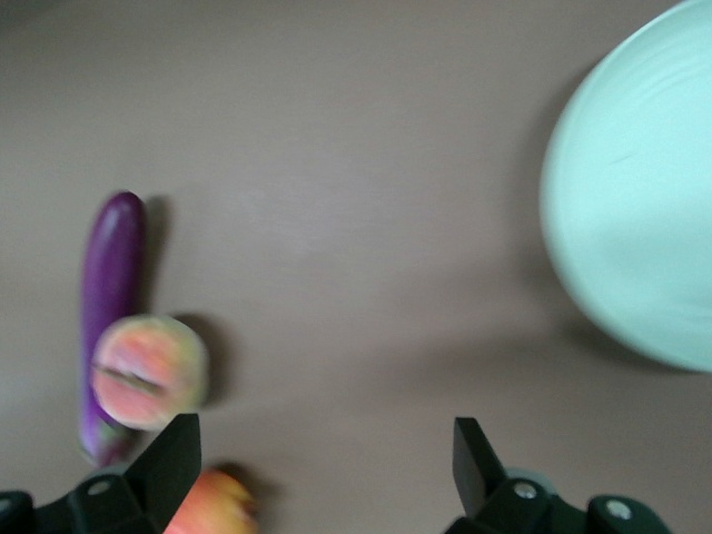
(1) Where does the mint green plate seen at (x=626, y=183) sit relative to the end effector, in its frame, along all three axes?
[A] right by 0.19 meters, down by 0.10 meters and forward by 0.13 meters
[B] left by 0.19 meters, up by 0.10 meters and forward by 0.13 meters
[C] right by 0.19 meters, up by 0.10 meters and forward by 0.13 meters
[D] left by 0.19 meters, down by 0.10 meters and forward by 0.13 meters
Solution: [C] right by 0.19 meters, up by 0.10 meters and forward by 0.13 meters
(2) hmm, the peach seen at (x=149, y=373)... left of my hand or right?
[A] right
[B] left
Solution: [B] left
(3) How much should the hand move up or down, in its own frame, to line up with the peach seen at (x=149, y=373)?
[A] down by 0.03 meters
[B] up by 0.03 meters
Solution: [A] down by 0.03 meters
